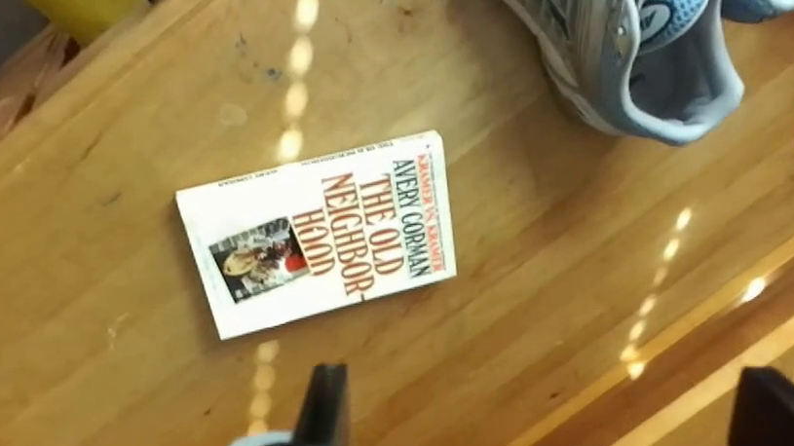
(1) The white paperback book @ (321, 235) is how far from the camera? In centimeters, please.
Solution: ~49.1 centimeters
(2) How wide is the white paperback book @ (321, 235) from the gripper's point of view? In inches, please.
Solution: ~4.3 inches
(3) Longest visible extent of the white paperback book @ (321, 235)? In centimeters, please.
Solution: ~17.8 centimeters
